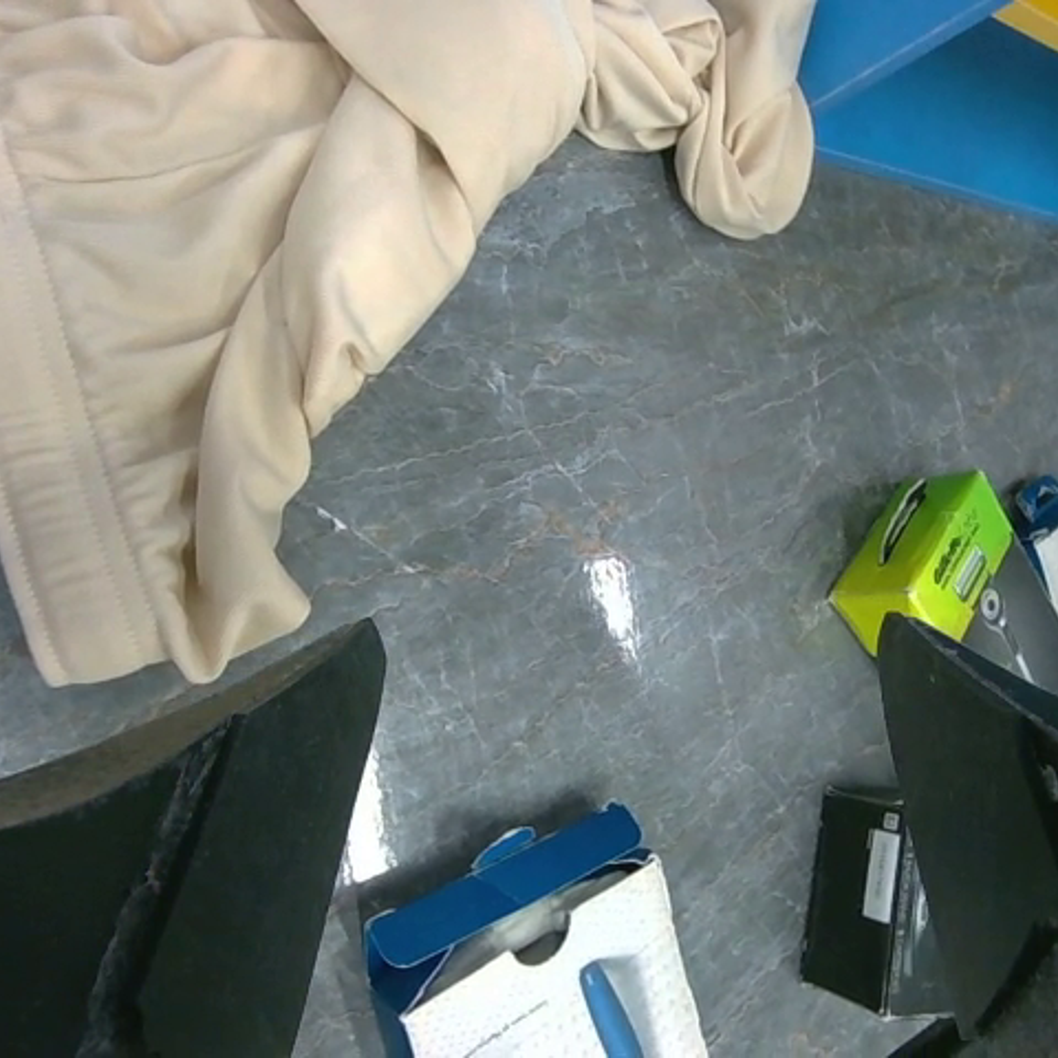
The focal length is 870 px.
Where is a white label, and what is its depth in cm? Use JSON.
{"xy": [882, 865], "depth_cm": 41.2}
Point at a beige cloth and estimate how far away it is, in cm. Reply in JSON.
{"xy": [197, 208], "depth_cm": 27.1}
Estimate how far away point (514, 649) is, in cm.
35.0
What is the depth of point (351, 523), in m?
0.31
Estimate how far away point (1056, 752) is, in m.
0.09
